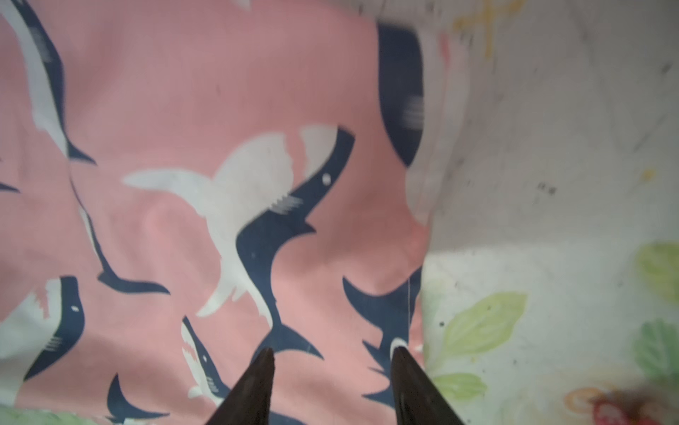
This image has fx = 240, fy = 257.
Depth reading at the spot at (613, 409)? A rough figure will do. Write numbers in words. One hundred thirty-five millimetres
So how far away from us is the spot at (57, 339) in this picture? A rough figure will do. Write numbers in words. One hundred sixty-three millimetres
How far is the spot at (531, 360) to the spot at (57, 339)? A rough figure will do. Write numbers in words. Three hundred seven millimetres
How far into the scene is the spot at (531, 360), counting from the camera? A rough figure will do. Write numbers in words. One hundred thirty-nine millimetres
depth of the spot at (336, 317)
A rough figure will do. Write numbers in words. One hundred thirty-three millimetres
